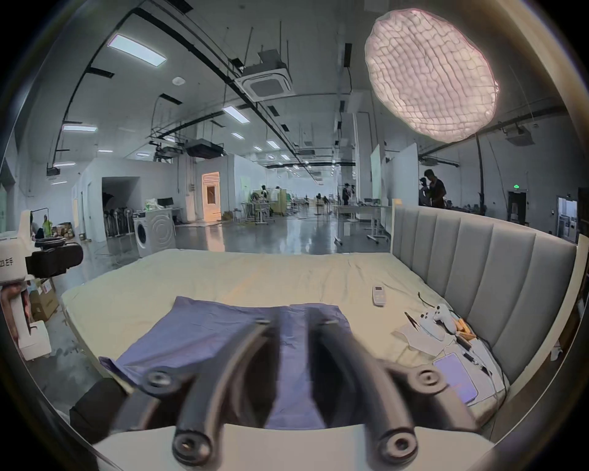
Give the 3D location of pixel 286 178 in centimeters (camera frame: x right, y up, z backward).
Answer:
(-37.2, 251.6, -746.0)

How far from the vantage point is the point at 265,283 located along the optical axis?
0.793 meters

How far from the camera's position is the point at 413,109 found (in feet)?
2.445

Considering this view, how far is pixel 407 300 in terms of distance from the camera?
57.1 cm

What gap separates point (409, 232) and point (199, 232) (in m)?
5.503

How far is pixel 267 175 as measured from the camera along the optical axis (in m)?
7.554

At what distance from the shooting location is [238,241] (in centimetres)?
388.5

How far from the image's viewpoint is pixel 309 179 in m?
7.189

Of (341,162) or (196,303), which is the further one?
(341,162)

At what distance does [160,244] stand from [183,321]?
272.6 centimetres

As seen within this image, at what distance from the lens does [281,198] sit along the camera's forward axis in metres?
7.044

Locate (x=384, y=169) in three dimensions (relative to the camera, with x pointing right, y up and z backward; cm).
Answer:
(216.0, 160.8, -366.2)

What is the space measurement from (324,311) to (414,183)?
2707 mm

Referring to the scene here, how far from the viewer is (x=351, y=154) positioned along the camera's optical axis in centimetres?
677.6

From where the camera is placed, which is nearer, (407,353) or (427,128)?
(407,353)

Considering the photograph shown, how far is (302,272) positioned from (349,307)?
371 mm

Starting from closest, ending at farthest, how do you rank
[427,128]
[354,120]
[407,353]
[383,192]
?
[407,353]
[427,128]
[383,192]
[354,120]

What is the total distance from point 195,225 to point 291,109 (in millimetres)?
6281

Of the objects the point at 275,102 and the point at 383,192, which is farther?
the point at 275,102

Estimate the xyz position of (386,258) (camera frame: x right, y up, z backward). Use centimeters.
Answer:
(59.7, -14.9, -102.7)

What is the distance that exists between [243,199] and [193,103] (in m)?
4.665

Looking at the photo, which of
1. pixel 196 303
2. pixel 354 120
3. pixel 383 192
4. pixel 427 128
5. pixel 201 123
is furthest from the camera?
pixel 201 123

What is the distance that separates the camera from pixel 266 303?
2.078 feet
